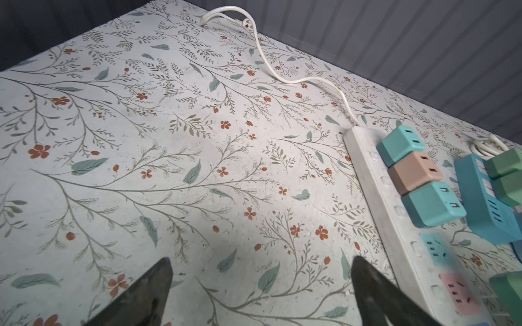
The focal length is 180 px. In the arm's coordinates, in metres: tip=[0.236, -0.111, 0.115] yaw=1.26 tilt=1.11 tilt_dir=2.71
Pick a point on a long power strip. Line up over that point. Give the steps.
Long power strip: at (428, 270)
Spot straight below the gripper: (232, 285)
Offset right in the image ≈ 0.212 m
Offset up in the image ≈ 0.013 m
Image right, in the arm's axes = (cos(yaw), sin(yaw)) = (cos(1.26), sin(1.26)) = (0.306, 0.952)
Image up, in the arm's axes = (-sin(yaw), cos(yaw)) = (-0.952, 0.306)
Move = offset right × image right + offset up × image up = 0.212 × (0.306, 0.952) + 0.013 × (-0.952, 0.306) = (0.052, 0.206) m
Goal = tip + move = (0.236, -0.111) + (0.052, 0.206) = (0.288, 0.095) m
Distance to move = √(0.052² + 0.206²) = 0.212 m
Lined up before the move (within 0.02 m)? 0.212 ≥ 0.02, so no
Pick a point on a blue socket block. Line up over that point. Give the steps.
Blue socket block: at (403, 141)
Spot straight below the gripper: (232, 285)
Offset right in the image ≈ 0.213 m
Offset up in the image ≈ 0.155 m
Image right, in the arm's axes = (cos(yaw), sin(yaw)) = (cos(1.26), sin(1.26)) = (0.306, 0.952)
Image up, in the arm's axes = (-sin(yaw), cos(yaw)) = (-0.952, 0.306)
Move = offset right × image right + offset up × image up = 0.213 × (0.306, 0.952) + 0.155 × (-0.952, 0.306) = (-0.082, 0.250) m
Goal = tip + move = (0.236, -0.111) + (-0.082, 0.250) = (0.154, 0.139) m
Distance to move = √((-0.082)² + 0.250²) = 0.263 m
Lined up before the move (within 0.02 m)? 0.263 ≥ 0.02, so no
